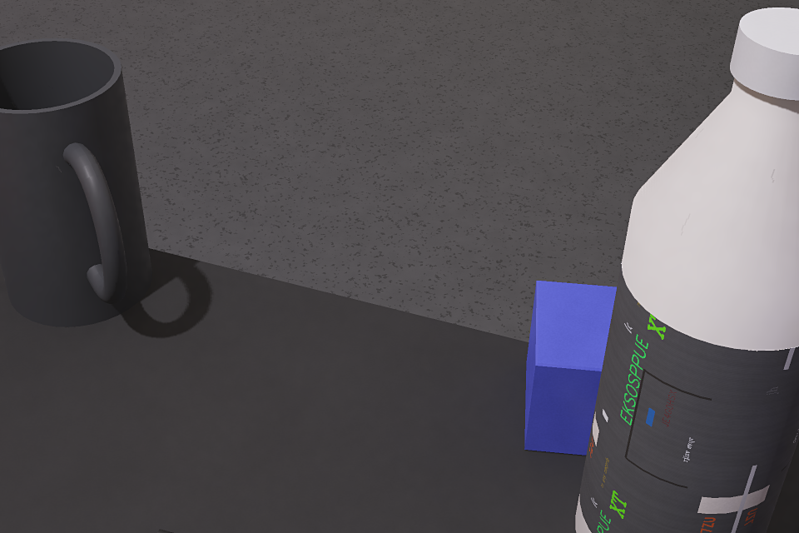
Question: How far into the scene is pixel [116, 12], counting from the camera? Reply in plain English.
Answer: From where the picture was taken, pixel [116, 12] is about 2.46 meters away.

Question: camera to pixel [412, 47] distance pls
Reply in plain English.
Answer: Seen from the camera, pixel [412, 47] lies at a depth of 2.35 meters.

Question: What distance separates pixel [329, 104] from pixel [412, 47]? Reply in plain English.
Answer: The direct distance between pixel [329, 104] and pixel [412, 47] works out to 0.31 meters.

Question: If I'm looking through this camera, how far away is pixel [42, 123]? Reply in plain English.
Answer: The z-distance from the camera to pixel [42, 123] is 0.45 meters.

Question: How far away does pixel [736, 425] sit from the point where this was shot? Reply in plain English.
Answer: In camera coordinates, pixel [736, 425] has a depth of 0.34 meters.

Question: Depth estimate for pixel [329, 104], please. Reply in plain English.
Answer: The depth of pixel [329, 104] is 2.15 meters.

